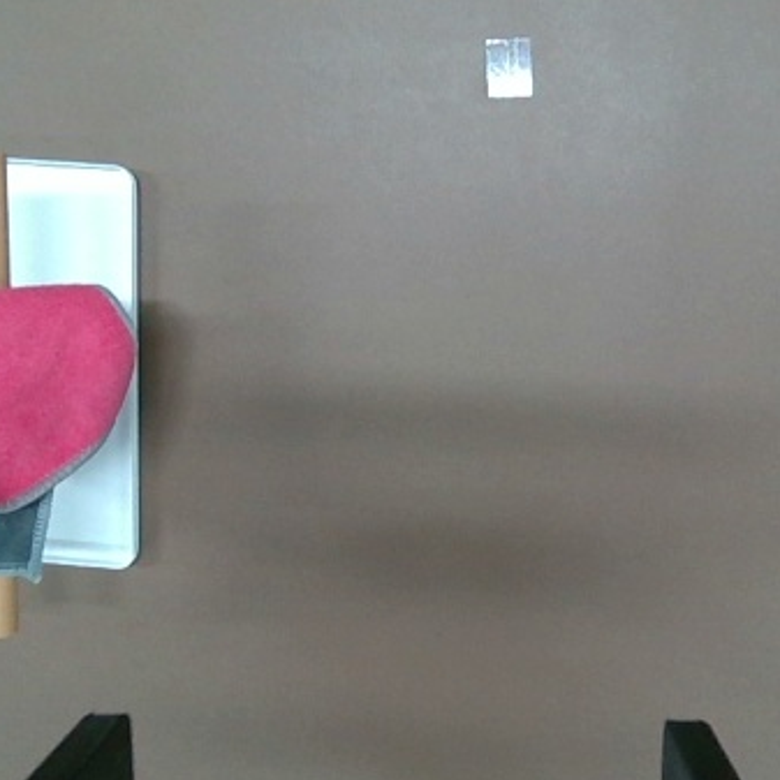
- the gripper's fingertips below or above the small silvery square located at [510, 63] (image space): Below.
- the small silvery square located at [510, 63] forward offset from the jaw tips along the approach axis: 349 millimeters.
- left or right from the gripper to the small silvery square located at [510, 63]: Right.
